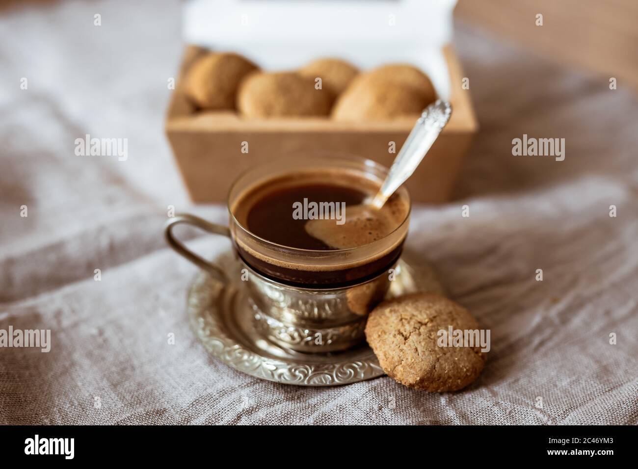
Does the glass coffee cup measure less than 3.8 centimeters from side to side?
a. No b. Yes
a
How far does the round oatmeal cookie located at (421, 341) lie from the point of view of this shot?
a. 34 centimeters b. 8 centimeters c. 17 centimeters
a
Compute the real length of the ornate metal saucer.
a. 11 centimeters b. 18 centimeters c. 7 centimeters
a
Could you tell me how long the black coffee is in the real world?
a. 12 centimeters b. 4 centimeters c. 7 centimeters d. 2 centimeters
c
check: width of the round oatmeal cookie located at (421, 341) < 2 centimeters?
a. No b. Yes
a
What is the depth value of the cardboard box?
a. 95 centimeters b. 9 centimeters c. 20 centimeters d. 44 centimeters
d
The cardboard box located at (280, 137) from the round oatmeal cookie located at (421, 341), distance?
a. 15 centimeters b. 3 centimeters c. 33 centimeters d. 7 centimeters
a
